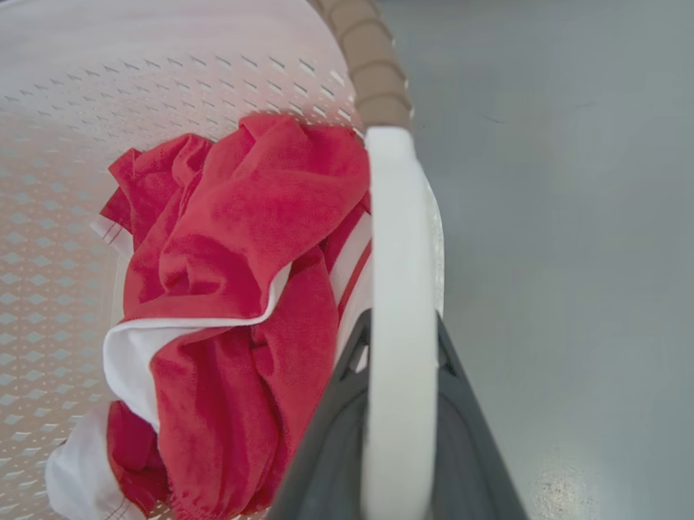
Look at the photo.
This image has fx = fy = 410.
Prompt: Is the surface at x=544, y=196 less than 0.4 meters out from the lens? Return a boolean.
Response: true

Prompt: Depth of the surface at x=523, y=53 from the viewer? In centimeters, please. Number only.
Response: 21.6

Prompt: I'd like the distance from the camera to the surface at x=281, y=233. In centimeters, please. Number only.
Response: 14.7

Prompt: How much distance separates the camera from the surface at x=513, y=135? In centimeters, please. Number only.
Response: 21.5

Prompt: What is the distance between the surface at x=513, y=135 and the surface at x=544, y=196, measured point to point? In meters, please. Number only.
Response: 0.039

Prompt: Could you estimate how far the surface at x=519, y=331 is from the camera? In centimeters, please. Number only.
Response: 20.3

